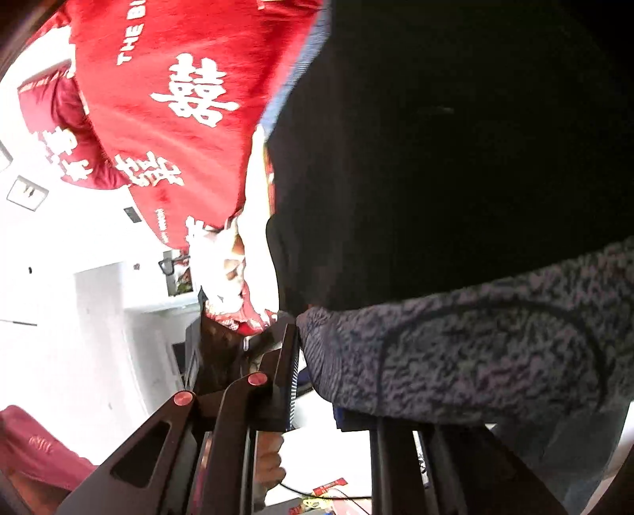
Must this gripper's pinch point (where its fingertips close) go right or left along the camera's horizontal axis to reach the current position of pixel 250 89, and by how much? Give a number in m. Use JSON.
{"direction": "left", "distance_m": 0.132}

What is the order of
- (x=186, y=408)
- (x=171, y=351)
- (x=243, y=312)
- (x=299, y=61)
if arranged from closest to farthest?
(x=186, y=408), (x=299, y=61), (x=243, y=312), (x=171, y=351)

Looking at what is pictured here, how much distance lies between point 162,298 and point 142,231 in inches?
59.63

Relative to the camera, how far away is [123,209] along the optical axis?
1208mm

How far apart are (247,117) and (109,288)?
3.113 meters

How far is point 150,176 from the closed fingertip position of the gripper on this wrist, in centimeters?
92.4

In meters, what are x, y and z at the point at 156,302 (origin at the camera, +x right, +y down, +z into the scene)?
(-2.034, 0.423, 2.708)

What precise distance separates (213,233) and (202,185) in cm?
32.8

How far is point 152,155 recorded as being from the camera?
1.928 ft

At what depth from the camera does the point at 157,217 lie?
1020 millimetres

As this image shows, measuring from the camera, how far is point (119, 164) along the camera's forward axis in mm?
582

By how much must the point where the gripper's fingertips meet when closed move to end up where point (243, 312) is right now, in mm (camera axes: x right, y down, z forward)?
(-379, 197, 1182)

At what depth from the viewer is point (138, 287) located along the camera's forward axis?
100.67 inches

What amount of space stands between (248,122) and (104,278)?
120.98 inches

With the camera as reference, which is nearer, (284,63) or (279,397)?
(279,397)

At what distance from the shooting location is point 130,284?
8.185 feet

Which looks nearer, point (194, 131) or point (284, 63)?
point (284, 63)

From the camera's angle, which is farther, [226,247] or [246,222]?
[226,247]

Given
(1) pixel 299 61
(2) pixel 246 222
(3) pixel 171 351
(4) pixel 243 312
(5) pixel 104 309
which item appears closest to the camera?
(1) pixel 299 61

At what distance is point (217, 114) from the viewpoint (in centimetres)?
44.8

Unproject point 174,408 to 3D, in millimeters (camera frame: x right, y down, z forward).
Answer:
(-47, 47, 64)

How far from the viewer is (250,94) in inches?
16.47

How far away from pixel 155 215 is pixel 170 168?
445 mm

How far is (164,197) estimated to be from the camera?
2.887 ft

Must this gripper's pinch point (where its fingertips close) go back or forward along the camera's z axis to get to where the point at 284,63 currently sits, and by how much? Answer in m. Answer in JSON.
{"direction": "forward", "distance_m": 0.200}

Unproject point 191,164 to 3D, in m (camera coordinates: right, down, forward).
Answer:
(-0.374, -0.331, 0.641)

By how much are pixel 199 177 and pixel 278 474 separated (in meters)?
0.806
